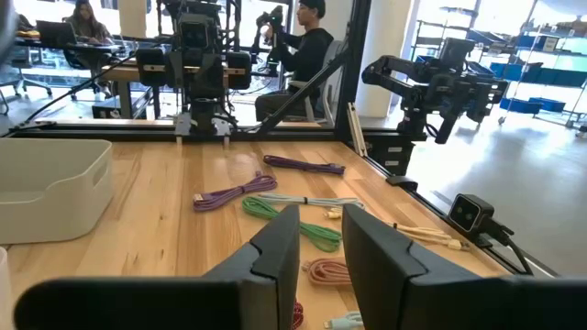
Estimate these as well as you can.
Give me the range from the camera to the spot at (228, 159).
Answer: 618 mm
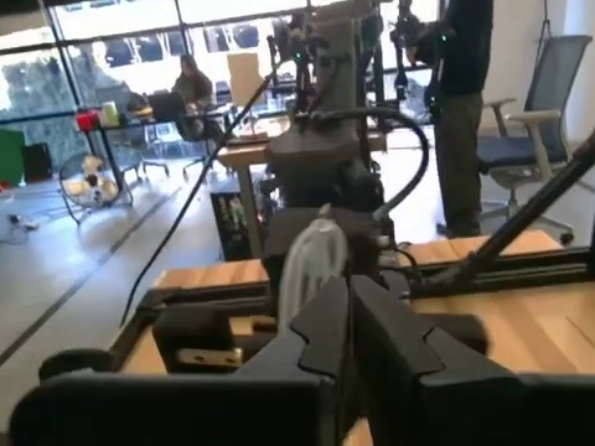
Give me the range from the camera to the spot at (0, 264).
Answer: 3308 mm
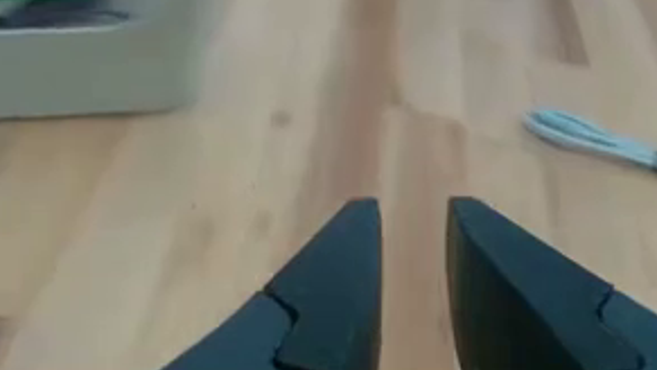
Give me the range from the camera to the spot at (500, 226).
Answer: 94 mm
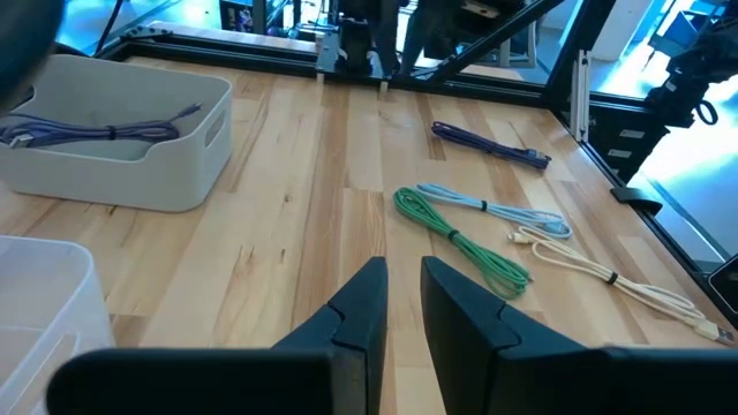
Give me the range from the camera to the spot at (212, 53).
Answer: 611 mm
